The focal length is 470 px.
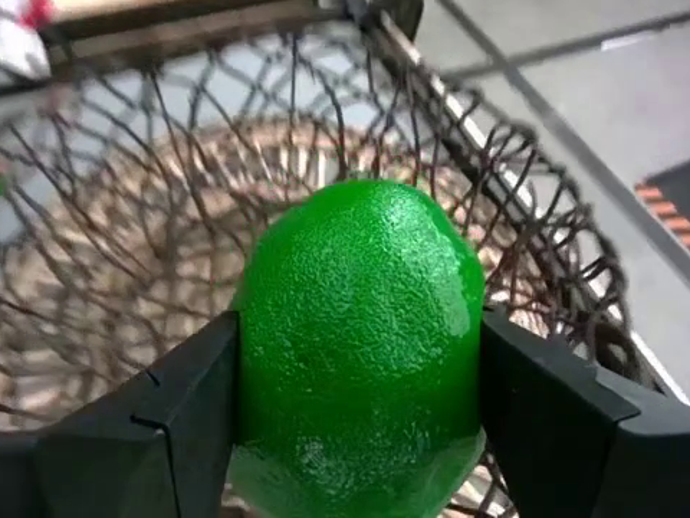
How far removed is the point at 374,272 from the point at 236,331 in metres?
0.029

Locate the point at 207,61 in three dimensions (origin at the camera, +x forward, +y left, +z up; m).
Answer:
(0.389, 0.117, 0.168)

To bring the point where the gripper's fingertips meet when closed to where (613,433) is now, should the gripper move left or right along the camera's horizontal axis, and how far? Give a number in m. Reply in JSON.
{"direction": "right", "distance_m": 0.029}

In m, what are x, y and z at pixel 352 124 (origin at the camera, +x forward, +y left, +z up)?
(0.375, -0.006, 0.108)

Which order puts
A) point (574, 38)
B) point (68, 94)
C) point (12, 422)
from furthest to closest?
point (574, 38)
point (68, 94)
point (12, 422)

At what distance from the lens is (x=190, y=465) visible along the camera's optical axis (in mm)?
67

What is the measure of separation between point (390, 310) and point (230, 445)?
4.0cm

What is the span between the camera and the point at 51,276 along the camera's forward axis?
0.285 metres

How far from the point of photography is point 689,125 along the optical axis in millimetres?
1730

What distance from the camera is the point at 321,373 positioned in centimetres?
8.5

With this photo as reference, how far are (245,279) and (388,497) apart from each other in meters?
0.051

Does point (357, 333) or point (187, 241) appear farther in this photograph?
point (187, 241)

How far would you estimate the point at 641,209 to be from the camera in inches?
59.02

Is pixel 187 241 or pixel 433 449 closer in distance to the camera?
pixel 433 449

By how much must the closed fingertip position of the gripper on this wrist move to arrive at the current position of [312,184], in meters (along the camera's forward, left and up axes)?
(0.219, 0.028, 0.069)

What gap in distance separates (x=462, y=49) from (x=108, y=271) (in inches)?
71.00

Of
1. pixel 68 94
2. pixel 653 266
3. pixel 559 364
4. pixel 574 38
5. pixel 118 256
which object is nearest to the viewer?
pixel 559 364

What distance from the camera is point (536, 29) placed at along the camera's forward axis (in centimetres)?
192.0

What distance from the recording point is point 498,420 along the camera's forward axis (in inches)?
3.53

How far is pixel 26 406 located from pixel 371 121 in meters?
0.307

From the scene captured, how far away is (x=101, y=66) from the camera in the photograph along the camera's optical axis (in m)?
0.367

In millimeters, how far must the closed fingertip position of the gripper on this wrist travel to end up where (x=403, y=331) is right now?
24

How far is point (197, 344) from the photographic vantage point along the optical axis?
8.4cm

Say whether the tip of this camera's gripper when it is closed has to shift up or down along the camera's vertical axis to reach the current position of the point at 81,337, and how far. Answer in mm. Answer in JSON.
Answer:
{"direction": "down", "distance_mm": 30}

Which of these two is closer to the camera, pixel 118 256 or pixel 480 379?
pixel 480 379

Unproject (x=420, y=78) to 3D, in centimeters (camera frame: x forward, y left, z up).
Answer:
(40.3, -6.5, 15.5)

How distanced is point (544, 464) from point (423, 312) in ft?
0.102
